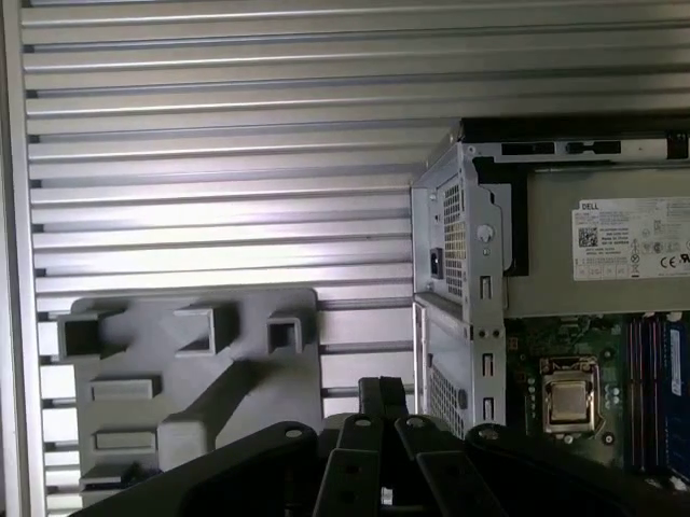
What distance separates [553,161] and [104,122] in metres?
0.367

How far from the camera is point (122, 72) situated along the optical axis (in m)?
0.374

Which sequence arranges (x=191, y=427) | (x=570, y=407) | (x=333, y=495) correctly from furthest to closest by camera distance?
(x=570, y=407) > (x=191, y=427) > (x=333, y=495)

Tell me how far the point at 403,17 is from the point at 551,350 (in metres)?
0.318

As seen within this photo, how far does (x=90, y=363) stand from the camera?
37.3 centimetres

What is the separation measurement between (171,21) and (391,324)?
0.331 metres

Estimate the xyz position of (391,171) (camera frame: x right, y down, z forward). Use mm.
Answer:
(41, -80, 375)

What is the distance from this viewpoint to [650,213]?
0.223 m

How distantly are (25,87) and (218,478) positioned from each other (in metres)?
0.436

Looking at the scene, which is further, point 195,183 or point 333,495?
point 195,183

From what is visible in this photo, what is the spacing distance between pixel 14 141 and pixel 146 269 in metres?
0.165

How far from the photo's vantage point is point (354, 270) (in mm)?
378

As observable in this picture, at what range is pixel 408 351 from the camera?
14.96 inches

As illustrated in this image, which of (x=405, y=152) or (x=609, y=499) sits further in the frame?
(x=405, y=152)

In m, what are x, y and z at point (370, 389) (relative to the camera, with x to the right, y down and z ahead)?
(0.009, 0.046, 0.156)

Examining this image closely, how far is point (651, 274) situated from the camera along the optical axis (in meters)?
0.223

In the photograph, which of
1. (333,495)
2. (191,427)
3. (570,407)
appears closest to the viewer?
(333,495)

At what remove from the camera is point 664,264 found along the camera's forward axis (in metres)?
0.223

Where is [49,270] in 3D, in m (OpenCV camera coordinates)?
(-0.269, 0.007, 0.382)

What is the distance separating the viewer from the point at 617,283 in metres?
0.223

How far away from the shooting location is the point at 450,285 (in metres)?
0.305

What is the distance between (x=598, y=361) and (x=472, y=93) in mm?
259
